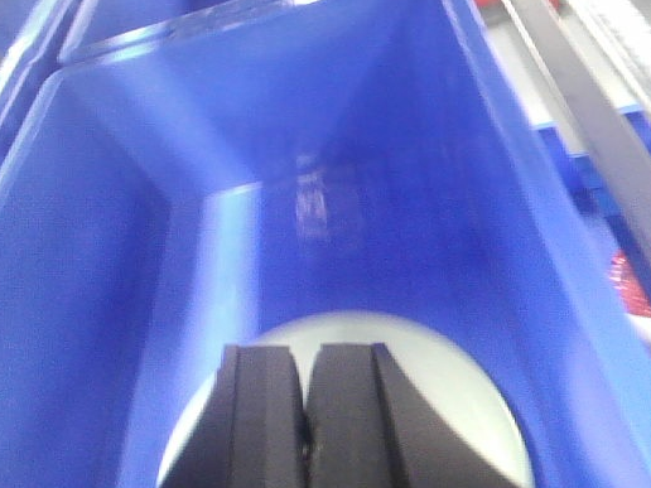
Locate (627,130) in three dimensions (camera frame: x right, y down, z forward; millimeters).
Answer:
(239, -90, 501)

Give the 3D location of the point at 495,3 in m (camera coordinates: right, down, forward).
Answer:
(0.192, -0.273, 0.705)

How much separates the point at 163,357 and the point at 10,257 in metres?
0.148

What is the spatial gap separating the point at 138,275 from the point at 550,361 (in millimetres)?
367

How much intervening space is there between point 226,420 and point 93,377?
1.350 feet

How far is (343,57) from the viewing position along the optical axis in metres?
0.527

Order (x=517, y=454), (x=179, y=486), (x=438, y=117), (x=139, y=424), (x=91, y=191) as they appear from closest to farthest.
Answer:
(x=179, y=486), (x=517, y=454), (x=139, y=424), (x=91, y=191), (x=438, y=117)

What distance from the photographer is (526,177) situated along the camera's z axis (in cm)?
29.5

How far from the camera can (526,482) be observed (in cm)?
34.3

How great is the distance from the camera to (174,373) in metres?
0.485

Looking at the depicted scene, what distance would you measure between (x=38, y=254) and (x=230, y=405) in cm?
38.8

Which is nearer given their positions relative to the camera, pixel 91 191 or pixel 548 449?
pixel 548 449

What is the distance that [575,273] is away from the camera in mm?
253

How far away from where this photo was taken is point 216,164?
600 mm

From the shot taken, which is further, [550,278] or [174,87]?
[174,87]

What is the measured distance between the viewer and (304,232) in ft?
1.839

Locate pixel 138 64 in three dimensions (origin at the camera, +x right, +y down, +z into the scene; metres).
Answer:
(-0.158, -0.152, 0.519)

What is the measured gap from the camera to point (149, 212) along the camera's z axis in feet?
1.974

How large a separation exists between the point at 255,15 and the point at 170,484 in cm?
47.6

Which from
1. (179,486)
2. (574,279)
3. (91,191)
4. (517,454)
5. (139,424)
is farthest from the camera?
(91,191)

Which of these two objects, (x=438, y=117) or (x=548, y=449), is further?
(x=438, y=117)

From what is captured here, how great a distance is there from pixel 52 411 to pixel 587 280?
335 millimetres

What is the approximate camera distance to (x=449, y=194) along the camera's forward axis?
54.2 cm
